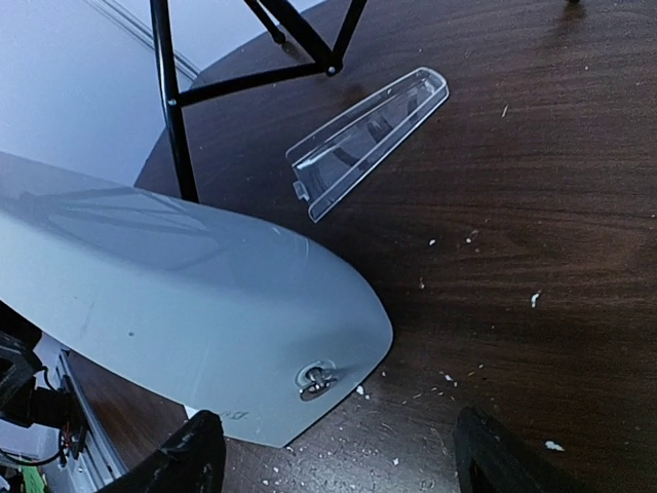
Where along the depth axis is the point at 348,316, counting from the camera in centimeters? Tell me briefly.

I'd say 15.7 cm.

How much farther into the scene does the point at 102,91 lie than the point at 288,403 in centimeters? Tell me briefly.

About 45.0 cm further away.

I want to know how far the point at 431,133 is from the camera. I need it in centimeters. Tell me briefly.

Its depth is about 22.5 cm.

What is the range offset of the point at 187,31 behind the point at 123,214 in centimeters? Tell me briefly.

It's 51.2 cm deeper.

From the camera, how far is the point at 92,264 in centimeters? Tell me briefly.

Depth: 9.2 cm.

The point at 102,91 to the point at 123,214, how far in centimeters? Tell me briefly.

About 73.3 cm, straight-line.

I'm wondering how far the point at 431,133 is from the point at 288,403. I need it in centimeters. Tell me briefly.

Close to 19.0 cm.

